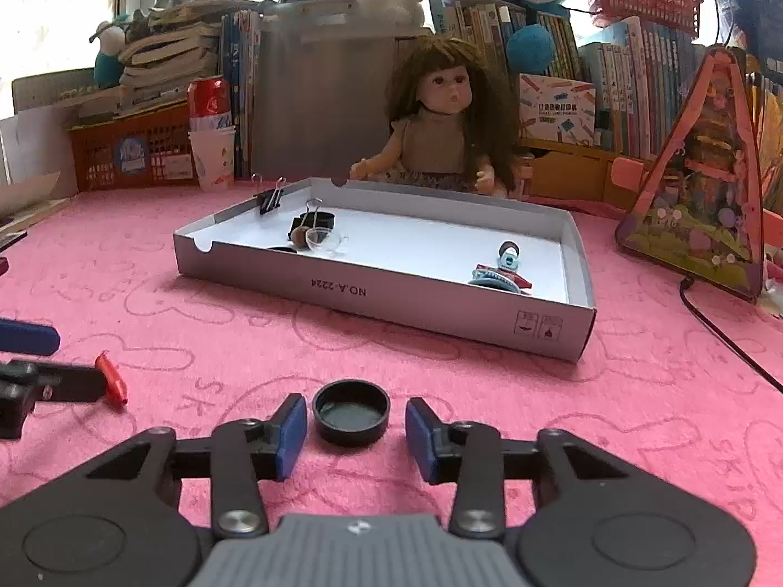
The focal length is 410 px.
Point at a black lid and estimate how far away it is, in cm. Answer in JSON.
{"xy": [351, 410], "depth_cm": 16.1}
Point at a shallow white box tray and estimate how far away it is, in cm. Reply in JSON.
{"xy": [415, 244], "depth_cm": 36.8}
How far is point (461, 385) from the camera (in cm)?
20.0
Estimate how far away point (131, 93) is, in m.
0.59
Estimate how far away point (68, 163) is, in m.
0.68
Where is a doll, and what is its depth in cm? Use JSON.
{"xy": [454, 120], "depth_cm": 46.6}
